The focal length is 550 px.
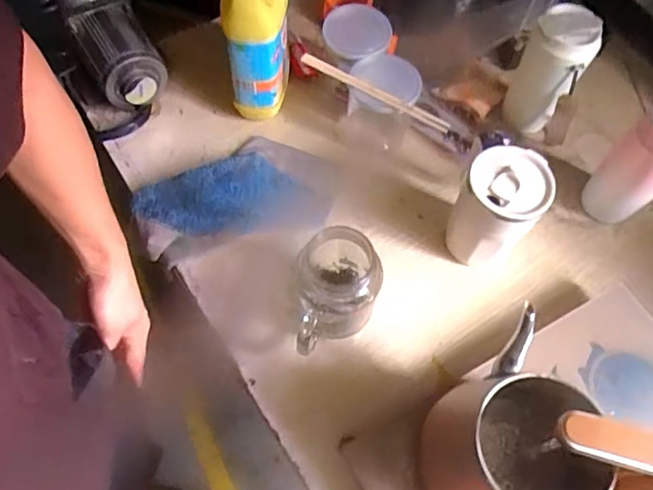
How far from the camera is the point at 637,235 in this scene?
0.693 m

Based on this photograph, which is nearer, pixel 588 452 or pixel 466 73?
pixel 588 452

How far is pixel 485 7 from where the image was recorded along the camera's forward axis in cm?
79.7

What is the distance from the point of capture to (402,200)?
715mm

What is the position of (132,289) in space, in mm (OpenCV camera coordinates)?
(-199, 45, 560)

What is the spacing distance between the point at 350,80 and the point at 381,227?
0.183 meters

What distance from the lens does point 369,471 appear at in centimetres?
53.5

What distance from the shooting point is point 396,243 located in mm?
681

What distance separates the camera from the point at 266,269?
663 mm

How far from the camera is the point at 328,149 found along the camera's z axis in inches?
29.75

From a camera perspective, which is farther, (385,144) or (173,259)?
(385,144)

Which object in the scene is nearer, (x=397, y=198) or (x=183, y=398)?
(x=397, y=198)

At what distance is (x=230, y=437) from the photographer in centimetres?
123.4

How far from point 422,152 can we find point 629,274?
0.981 ft

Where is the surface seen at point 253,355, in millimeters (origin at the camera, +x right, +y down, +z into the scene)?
(-81, 122, 603)

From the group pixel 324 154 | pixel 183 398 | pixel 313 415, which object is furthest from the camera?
pixel 183 398

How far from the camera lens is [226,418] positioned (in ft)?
4.071

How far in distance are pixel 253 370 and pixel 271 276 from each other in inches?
4.61

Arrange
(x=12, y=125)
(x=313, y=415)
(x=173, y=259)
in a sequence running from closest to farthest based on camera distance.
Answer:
(x=12, y=125) < (x=313, y=415) < (x=173, y=259)

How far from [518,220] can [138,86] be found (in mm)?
487

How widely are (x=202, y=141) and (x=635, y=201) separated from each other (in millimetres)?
554

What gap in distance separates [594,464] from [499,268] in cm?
26.8

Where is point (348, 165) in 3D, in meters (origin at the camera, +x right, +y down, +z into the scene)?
(0.029, -0.108, 0.744)
